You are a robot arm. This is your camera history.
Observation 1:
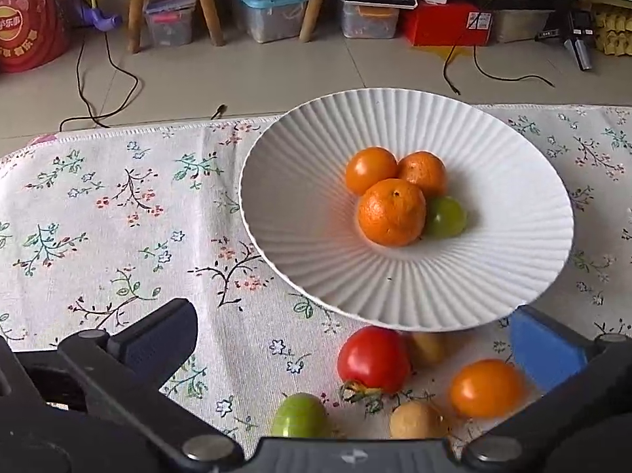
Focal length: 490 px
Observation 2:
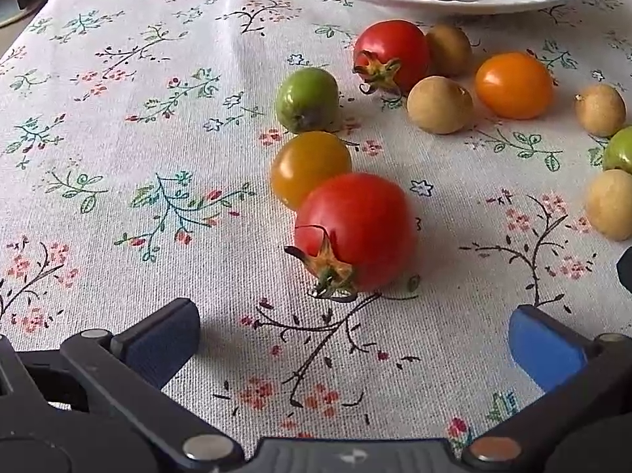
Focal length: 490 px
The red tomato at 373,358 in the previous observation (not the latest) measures 3.8 centimeters across.
